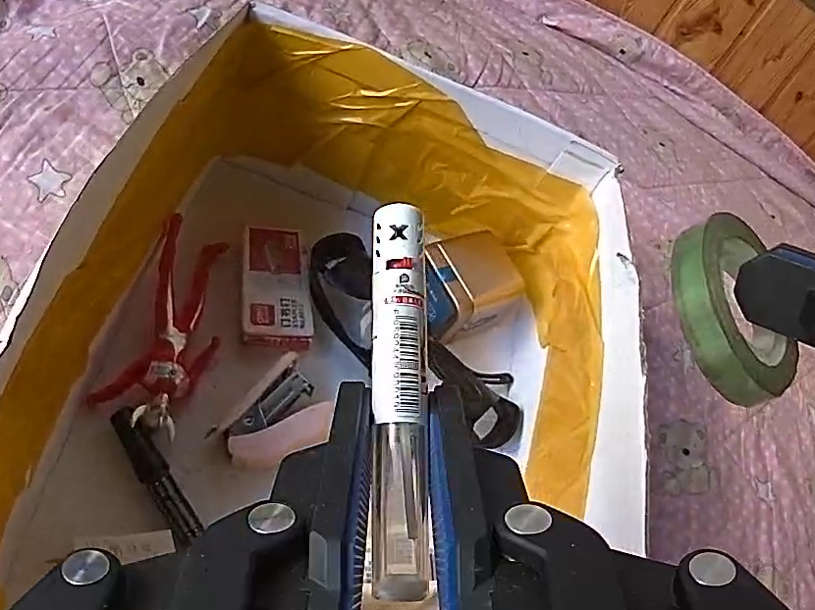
Sweeping across the picture rightward, which of the tape roll or the staple packet at (x=280, y=297) gets touched first?
a. the staple packet
b. the tape roll
a
If you swept your eyes down from the top edge of the picture, which of the tape roll or the pink stapler would you come to first?
a. the tape roll
b. the pink stapler
a
To guide a person at the camera from the tape roll to the staple packet at (x=280, y=297), do I say go left or right?
a. right
b. left
b
With equal real widths, which would appear narrower in the image: the white cap at (x=398, y=327) or the pink stapler?
a. the pink stapler
b. the white cap
a
If someone wrongly assumed the white cap at (x=398, y=327) and the pink stapler were equally far from the camera, would they underestimate or overestimate how big the pink stapler is compared with the white cap at (x=398, y=327)?
a. underestimate
b. overestimate
a
If the screen darkens row by row starting at the top, which of the tape roll or the pink stapler goes dark first?
a. the pink stapler
b. the tape roll
b
